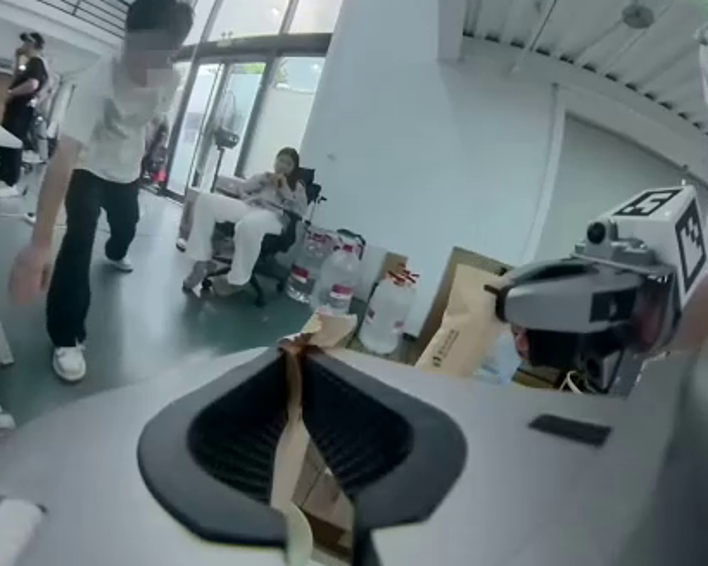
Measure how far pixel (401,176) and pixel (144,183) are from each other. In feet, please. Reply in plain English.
Pixel (401,176) and pixel (144,183) are 12.3 feet apart.

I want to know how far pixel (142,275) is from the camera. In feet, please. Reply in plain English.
The distance between the lens and pixel (142,275) is 4.3 feet.

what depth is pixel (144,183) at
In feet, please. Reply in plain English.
Pixel (144,183) has a depth from the camera of 9.8 feet.

